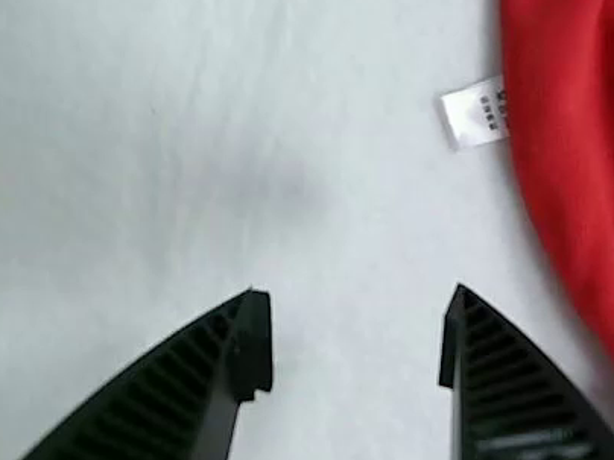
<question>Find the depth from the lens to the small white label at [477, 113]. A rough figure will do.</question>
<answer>About 18 cm.</answer>
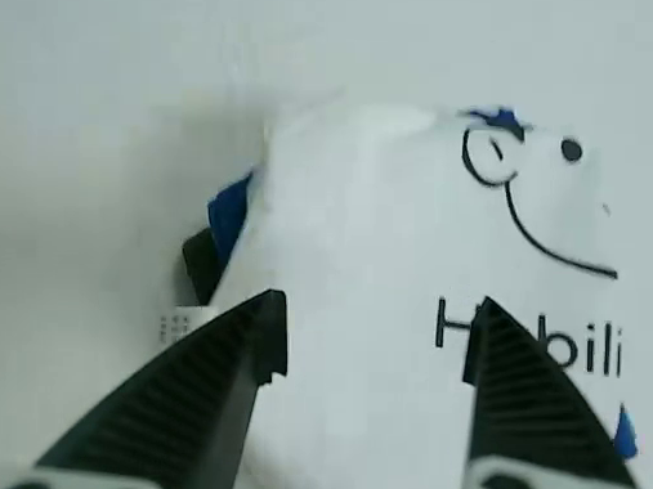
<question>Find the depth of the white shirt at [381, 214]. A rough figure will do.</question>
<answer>About 21 cm.</answer>
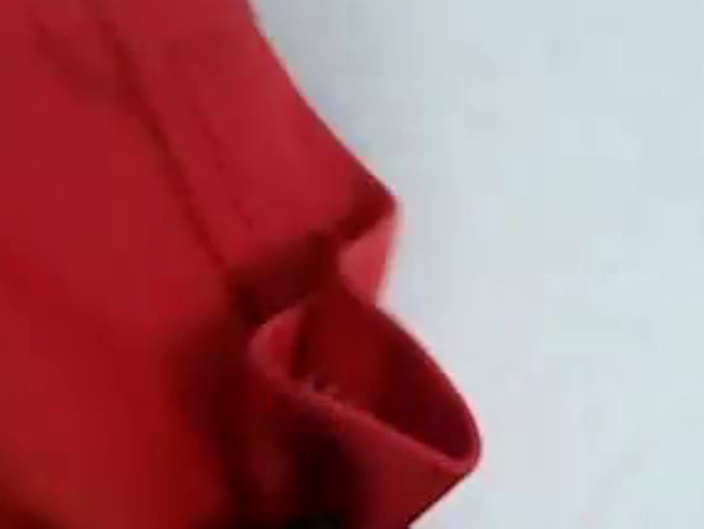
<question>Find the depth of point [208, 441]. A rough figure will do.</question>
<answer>About 14 cm.</answer>
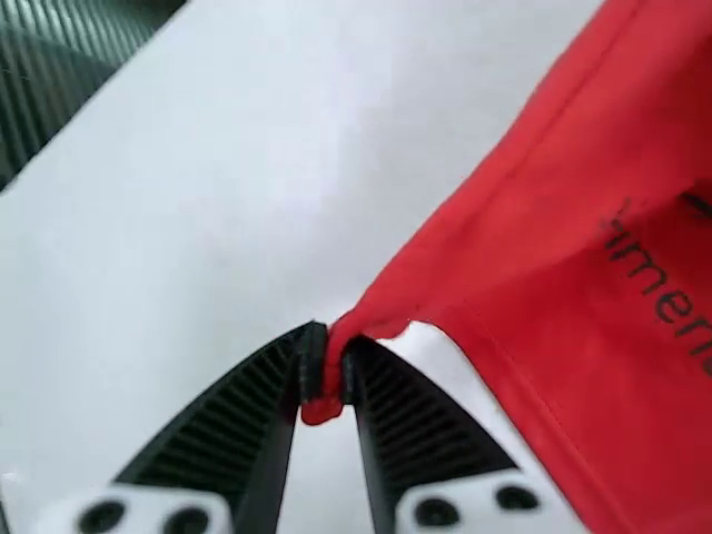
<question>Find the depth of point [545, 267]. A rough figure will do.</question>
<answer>About 22 cm.</answer>
